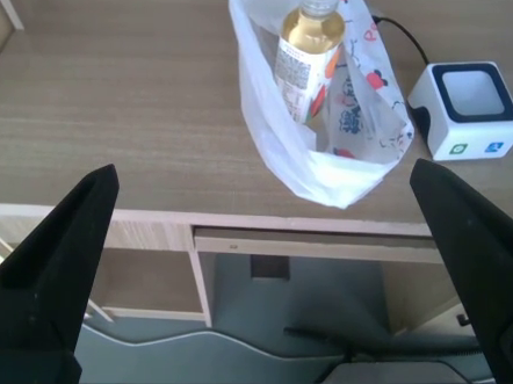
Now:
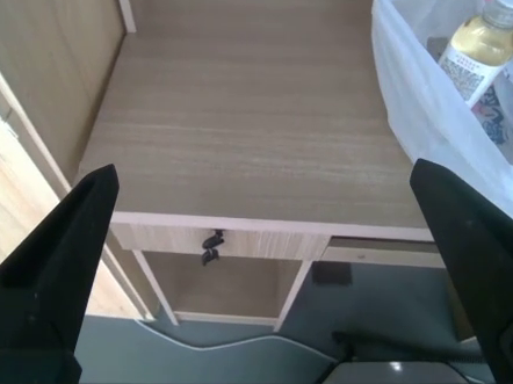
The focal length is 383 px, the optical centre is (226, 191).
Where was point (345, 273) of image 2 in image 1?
[280, 267]
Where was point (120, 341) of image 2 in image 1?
hidden
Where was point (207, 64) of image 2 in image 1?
[86, 60]
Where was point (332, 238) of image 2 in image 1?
[194, 228]
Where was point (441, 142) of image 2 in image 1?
[268, 130]
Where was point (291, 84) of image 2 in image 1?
[164, 78]
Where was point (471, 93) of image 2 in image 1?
[306, 82]
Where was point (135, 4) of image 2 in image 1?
[19, 2]
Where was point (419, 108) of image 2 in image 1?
[253, 97]
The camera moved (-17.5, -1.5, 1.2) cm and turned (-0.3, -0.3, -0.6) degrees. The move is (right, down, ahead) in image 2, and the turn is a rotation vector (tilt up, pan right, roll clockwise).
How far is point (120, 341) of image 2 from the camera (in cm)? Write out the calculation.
In image 1: hidden, so can't triangulate
Depth ≈ 100.9 cm
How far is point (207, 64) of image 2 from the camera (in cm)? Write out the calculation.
In image 1: (86, 60)
Lens distortion: small
Corrected for the turn = (86, 60) rotated by (0.3, 0.3, 0.6) degrees = (89, 57)
Disparity in x = 89 - 207 = -118 px
Pixels from centre = 89 - 226 = -137 px
Depth = (focal length · move right - pixels from centre · move ahead) / disparity = (383 · (-17.5) - (-137) · 1.2) / (-118) = (-6702.5 - (-164.4)) / (-118) = -6538.1 / (-118) = 55.4 cm
